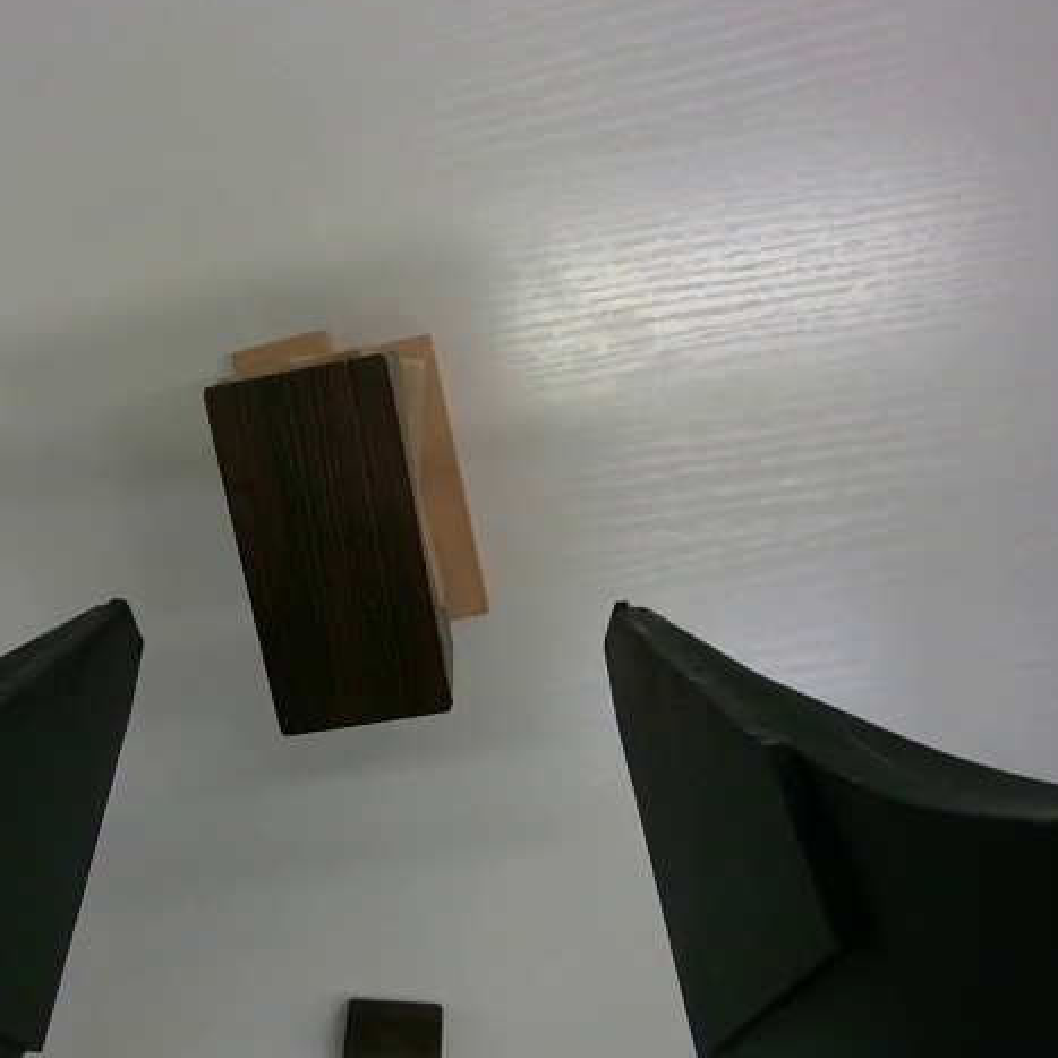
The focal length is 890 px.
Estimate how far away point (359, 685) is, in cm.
14.7
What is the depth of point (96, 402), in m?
0.244
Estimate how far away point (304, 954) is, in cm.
27.5
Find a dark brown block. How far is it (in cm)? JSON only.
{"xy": [304, 436], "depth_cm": 13.9}
